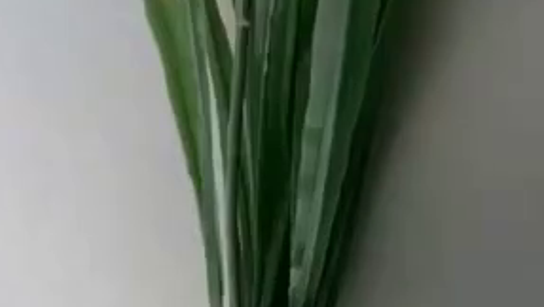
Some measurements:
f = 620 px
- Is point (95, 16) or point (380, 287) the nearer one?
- Point (380, 287)
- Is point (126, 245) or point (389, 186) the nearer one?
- Point (389, 186)
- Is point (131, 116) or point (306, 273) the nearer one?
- Point (306, 273)
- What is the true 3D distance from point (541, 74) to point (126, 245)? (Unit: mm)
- 90 mm
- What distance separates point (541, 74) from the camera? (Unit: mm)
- 90 mm
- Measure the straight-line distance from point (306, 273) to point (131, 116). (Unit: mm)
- 52 mm
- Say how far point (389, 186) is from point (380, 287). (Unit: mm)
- 18 mm
